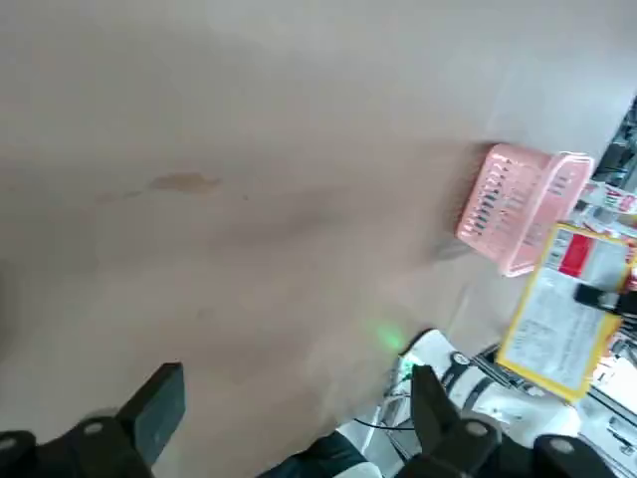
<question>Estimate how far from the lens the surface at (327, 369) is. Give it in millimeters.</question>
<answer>857 mm</answer>
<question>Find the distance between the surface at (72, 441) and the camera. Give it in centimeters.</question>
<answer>9.3 cm</answer>
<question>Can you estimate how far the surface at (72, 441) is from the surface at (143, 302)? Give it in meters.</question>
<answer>0.442 m</answer>
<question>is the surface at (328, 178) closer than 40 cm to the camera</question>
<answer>No</answer>
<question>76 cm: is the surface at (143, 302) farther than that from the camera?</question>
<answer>No</answer>
